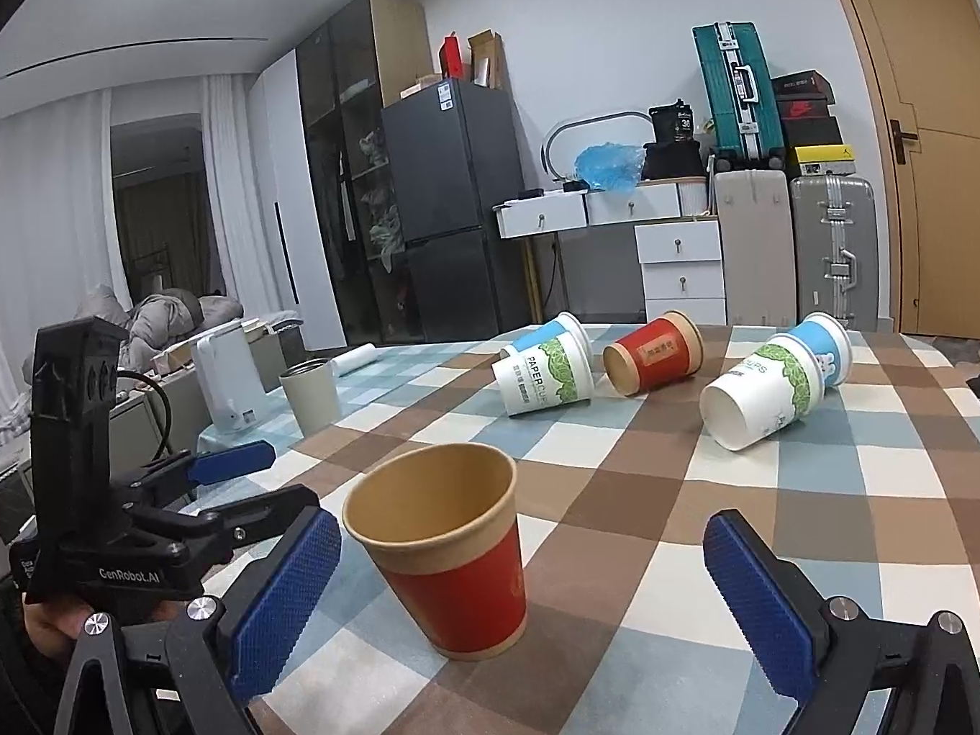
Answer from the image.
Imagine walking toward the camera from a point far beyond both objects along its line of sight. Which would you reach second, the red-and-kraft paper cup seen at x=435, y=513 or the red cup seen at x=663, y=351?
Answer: the red-and-kraft paper cup
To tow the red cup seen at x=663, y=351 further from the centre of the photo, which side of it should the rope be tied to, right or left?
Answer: right
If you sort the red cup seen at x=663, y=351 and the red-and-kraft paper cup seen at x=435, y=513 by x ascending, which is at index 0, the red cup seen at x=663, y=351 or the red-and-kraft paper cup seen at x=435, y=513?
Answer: the red-and-kraft paper cup
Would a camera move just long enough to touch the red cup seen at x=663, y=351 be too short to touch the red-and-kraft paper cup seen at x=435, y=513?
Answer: no
